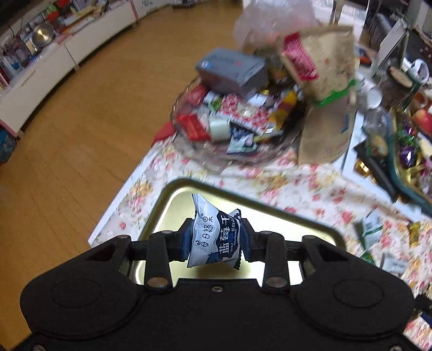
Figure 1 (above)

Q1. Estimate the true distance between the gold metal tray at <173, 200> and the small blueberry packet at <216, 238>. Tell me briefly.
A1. Around 0.205 metres, point to point.

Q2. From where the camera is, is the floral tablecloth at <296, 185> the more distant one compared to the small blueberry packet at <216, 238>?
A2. yes

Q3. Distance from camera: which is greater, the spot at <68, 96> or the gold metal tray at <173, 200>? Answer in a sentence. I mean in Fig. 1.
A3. The spot at <68, 96> is the farther one.

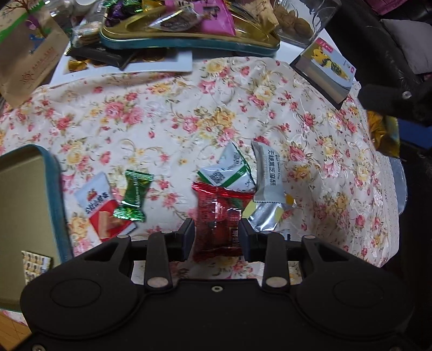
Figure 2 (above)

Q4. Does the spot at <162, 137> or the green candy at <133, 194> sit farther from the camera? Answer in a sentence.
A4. I think the spot at <162, 137>.

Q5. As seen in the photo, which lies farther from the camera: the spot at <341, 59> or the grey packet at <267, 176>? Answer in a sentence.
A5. The spot at <341, 59> is further.

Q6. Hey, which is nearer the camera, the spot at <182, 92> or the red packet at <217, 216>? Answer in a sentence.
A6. The red packet at <217, 216> is closer to the camera.

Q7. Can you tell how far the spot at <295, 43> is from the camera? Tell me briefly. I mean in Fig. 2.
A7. Estimated at 0.336 metres.

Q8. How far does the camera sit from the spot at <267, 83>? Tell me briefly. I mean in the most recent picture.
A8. Maybe 0.279 metres.

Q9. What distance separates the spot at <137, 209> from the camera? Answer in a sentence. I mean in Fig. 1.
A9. The camera is 0.313 metres from the spot at <137, 209>.

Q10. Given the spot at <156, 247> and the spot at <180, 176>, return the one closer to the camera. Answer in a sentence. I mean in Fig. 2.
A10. The spot at <156, 247> is the nearer one.

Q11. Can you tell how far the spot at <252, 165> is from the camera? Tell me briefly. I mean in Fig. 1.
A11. Roughly 0.322 metres.

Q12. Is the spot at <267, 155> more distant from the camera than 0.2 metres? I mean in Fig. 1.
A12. yes

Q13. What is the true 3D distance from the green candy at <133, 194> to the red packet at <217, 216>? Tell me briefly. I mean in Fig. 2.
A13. roughly 0.089 metres

